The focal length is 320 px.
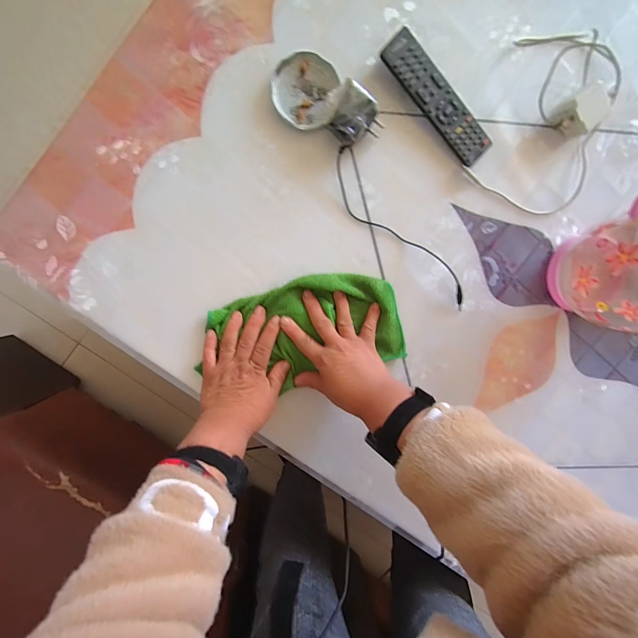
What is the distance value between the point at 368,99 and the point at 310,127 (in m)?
0.074

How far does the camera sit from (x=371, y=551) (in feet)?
3.168

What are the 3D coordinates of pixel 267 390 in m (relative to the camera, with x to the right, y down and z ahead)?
(-0.064, 0.088, 0.396)

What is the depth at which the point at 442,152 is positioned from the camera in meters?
0.400

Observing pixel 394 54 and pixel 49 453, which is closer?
pixel 394 54

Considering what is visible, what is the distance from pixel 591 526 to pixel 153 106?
54.2cm

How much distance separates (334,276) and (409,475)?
0.236 meters

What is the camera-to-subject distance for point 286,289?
39.3 centimetres

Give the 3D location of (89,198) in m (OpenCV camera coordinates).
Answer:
(-0.274, -0.144, 0.380)

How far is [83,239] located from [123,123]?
0.473ft

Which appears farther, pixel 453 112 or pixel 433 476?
pixel 453 112

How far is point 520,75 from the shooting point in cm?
40.6

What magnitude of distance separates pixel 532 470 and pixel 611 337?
379 mm

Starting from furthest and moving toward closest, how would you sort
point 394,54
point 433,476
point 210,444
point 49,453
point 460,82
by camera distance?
point 49,453 > point 460,82 > point 394,54 > point 210,444 > point 433,476

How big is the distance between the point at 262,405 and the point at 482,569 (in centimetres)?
25.5

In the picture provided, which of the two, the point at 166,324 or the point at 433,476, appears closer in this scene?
the point at 433,476

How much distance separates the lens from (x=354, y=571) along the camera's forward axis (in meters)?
0.924

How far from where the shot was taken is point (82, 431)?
688 mm

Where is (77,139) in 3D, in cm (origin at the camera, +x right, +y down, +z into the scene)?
(-28.0, -20.8, 37.0)

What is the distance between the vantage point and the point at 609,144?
43.0 centimetres

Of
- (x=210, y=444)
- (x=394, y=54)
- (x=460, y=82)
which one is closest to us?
(x=210, y=444)

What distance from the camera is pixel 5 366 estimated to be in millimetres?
728

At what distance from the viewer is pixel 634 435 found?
500 mm
